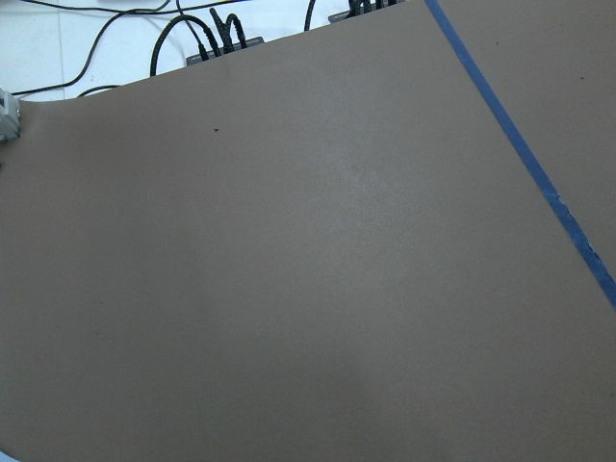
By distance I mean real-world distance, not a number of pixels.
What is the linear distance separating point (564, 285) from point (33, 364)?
13.77 inches

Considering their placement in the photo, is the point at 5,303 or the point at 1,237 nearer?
the point at 5,303

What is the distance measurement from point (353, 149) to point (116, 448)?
10.09 inches

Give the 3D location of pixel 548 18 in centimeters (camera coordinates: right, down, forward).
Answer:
(20.7, -18.3, 38.5)

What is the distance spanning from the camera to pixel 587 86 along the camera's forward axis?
35.1 cm

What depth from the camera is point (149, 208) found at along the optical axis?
1.106ft

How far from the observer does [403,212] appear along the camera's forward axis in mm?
317

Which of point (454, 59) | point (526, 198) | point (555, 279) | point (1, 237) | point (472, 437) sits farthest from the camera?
point (454, 59)

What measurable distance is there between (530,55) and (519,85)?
0.035m

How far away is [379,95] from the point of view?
364 millimetres

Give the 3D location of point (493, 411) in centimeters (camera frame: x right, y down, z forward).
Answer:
(10.6, 10.5, 25.7)

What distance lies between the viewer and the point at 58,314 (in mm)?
307

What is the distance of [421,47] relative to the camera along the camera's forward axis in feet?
1.255

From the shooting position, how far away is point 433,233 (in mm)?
308

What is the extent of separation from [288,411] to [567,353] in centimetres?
17.1

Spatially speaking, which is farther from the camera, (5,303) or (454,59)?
(454,59)

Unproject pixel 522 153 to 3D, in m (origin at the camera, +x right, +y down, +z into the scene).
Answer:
(0.157, -0.056, 0.329)

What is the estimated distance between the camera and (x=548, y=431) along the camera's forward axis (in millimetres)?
250

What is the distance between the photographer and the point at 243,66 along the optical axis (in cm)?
39.1

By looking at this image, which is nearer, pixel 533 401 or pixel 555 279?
pixel 533 401

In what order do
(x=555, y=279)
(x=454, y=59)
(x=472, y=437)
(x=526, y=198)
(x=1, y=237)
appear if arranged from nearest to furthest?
(x=472, y=437)
(x=555, y=279)
(x=526, y=198)
(x=1, y=237)
(x=454, y=59)

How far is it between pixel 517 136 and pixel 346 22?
0.183m

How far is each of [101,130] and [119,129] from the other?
0.016 m
